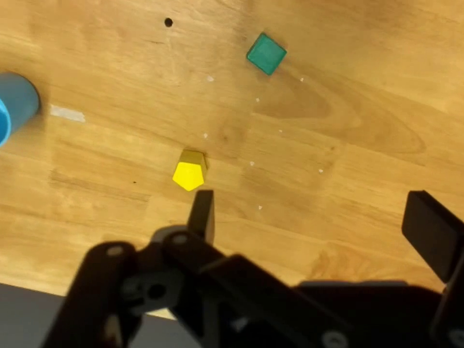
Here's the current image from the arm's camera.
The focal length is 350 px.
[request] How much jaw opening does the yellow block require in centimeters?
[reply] 3.8
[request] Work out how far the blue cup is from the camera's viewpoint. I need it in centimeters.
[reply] 38.2
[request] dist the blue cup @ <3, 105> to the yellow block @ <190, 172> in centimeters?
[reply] 21.7
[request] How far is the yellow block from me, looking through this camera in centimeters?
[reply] 46.3
